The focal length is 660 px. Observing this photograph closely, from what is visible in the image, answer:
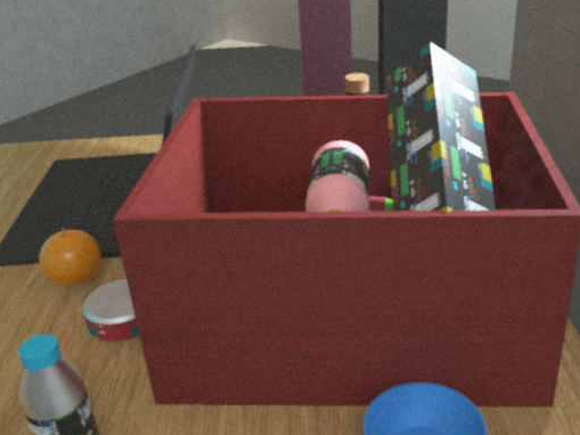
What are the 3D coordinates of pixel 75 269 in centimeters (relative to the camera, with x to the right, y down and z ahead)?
(-26.9, 6.5, 85.4)

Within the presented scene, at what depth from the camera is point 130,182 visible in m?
1.11

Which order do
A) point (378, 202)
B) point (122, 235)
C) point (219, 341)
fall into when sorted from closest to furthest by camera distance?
1. point (122, 235)
2. point (219, 341)
3. point (378, 202)

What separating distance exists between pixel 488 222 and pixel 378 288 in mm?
115

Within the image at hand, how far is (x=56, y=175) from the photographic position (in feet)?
3.79

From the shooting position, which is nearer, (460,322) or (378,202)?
(460,322)

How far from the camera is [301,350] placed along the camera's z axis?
25.05 inches

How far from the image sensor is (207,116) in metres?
0.84

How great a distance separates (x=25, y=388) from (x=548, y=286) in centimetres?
45.3

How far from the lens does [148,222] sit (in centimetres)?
58.0

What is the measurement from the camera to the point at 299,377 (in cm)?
65.4

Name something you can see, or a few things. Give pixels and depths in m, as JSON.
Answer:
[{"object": "bottle", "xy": [338, 179], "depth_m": 0.662}, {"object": "can", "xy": [111, 313], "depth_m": 0.772}, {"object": "box", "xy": [436, 136], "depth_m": 0.595}]

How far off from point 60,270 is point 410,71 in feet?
1.64

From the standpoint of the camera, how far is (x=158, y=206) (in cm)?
67.3

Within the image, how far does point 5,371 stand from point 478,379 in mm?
509

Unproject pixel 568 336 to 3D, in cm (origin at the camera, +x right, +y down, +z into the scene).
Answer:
(31.3, 13.4, 72.7)

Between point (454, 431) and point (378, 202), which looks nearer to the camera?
point (454, 431)

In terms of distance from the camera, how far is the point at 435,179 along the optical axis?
57.7cm
